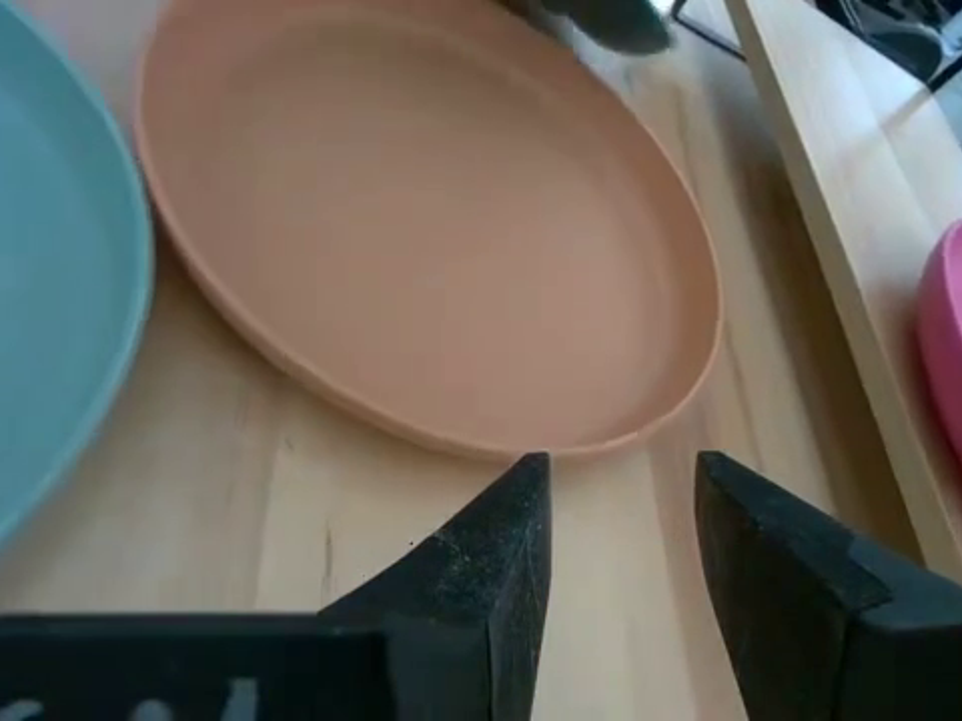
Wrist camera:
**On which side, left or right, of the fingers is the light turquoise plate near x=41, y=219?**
left

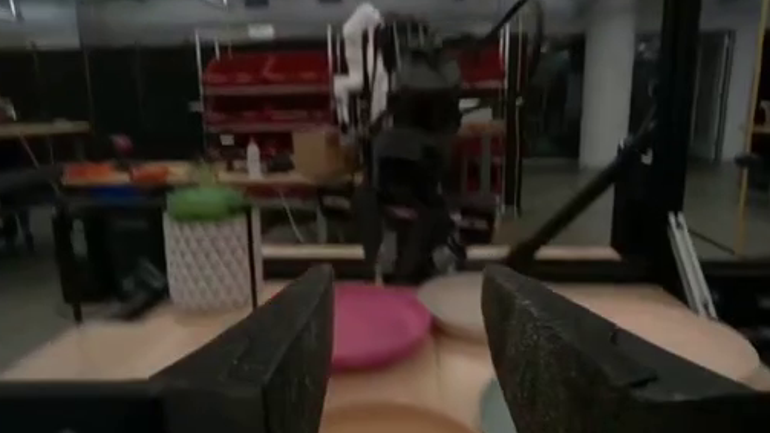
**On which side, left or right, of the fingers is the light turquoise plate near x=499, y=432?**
right

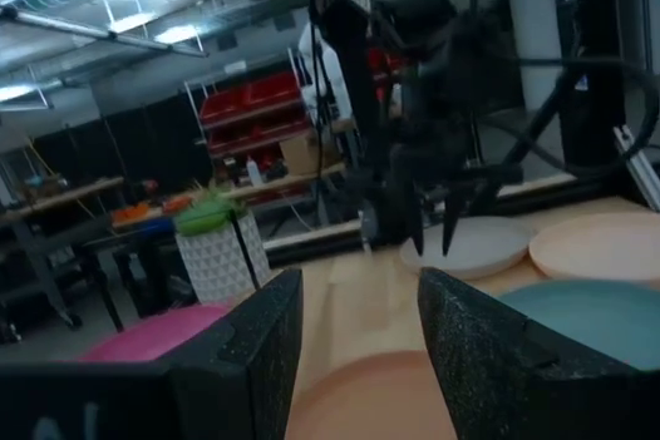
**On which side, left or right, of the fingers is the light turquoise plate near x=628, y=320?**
right

